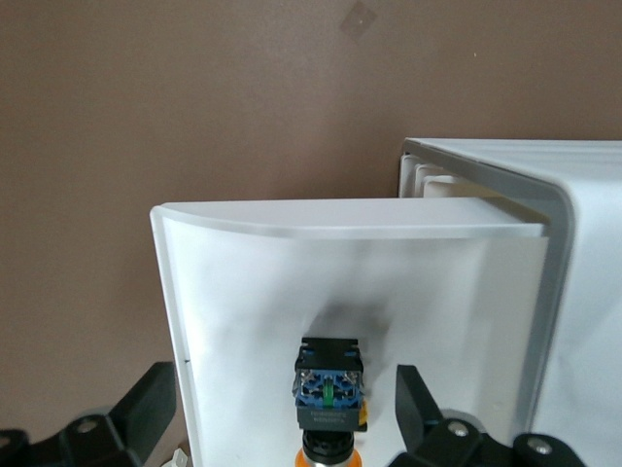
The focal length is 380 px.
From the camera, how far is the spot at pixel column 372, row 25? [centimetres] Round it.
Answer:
35
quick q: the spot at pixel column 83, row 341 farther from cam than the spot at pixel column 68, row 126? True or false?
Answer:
true
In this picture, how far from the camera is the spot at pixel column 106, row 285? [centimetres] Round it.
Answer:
45
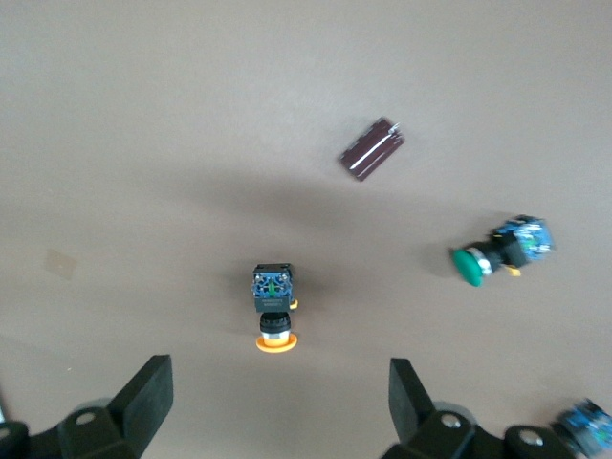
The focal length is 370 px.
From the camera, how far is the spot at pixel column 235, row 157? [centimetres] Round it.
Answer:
34
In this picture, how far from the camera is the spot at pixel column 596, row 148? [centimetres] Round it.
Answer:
33
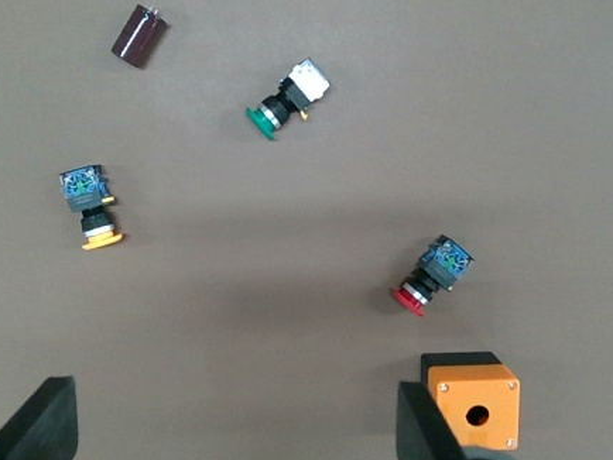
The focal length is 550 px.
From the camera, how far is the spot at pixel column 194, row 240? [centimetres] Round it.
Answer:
55
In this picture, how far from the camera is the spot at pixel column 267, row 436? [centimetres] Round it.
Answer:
59
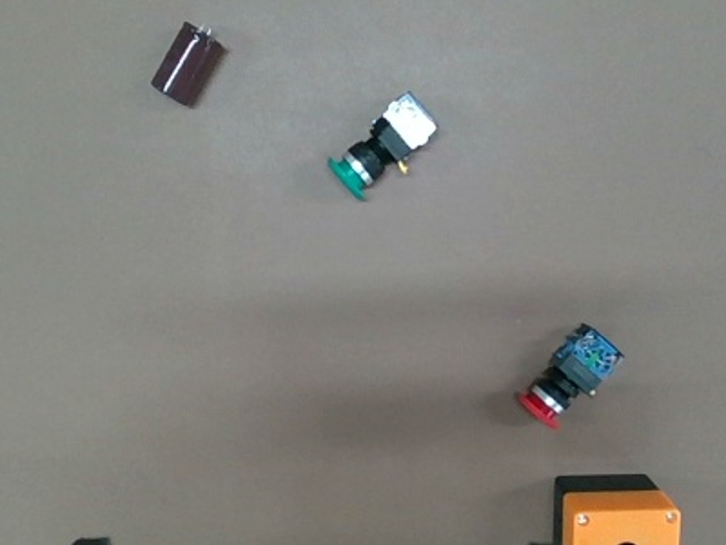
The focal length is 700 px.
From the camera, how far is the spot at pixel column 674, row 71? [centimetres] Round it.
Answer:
51
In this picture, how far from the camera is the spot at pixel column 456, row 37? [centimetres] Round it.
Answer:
52
